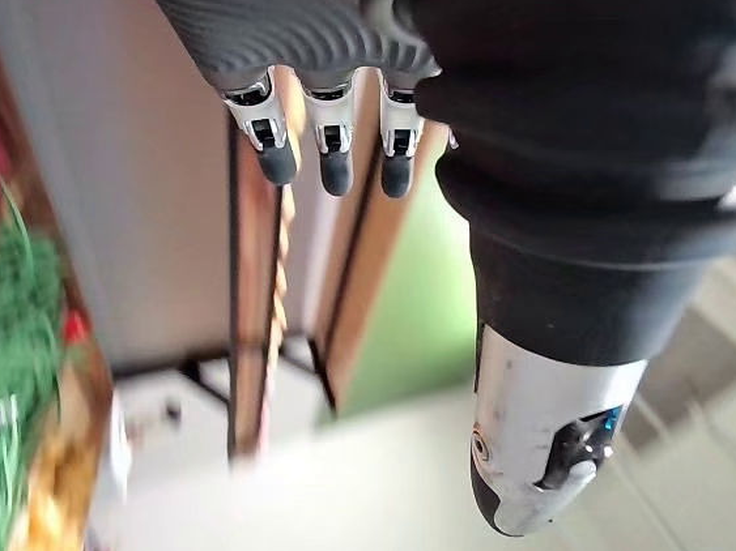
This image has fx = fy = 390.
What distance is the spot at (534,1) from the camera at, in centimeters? 4.9 centimeters
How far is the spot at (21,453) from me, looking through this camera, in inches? 20.9 inches
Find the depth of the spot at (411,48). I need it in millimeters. 83 millimeters
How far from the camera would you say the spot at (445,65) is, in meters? 0.065 meters
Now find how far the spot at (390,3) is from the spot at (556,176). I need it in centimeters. 3.8 centimeters
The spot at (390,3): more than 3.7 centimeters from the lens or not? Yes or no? Yes
